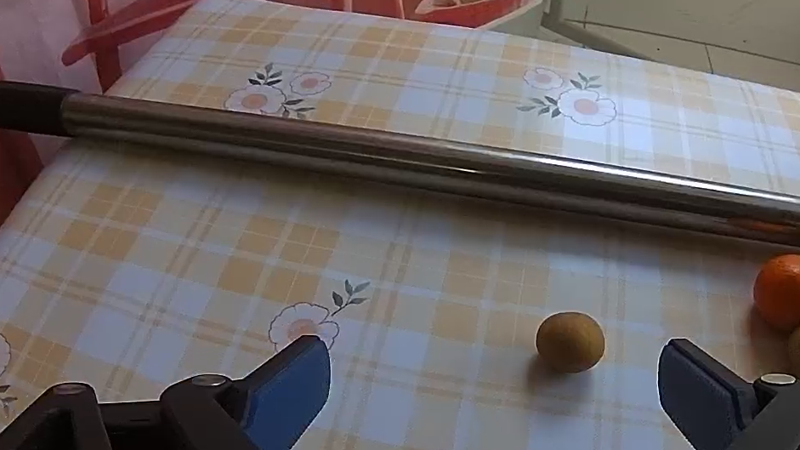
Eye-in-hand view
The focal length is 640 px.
Q: 0.01m: is the small brown fruit wider than that? (yes/no)
A: Yes
